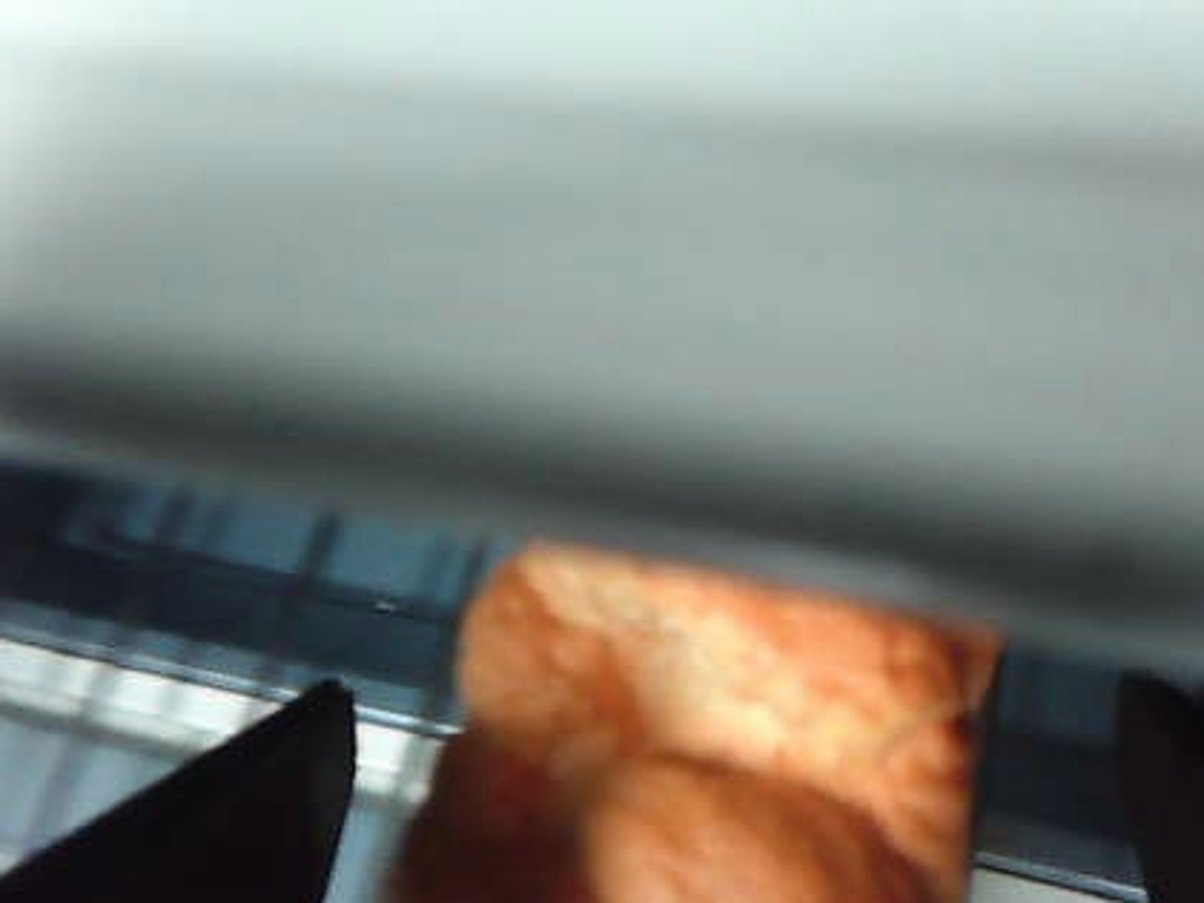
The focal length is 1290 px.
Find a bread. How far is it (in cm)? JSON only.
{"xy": [675, 884], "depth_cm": 10.8}
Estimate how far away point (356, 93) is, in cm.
9.5
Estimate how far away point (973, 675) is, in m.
0.12
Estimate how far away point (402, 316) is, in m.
0.11
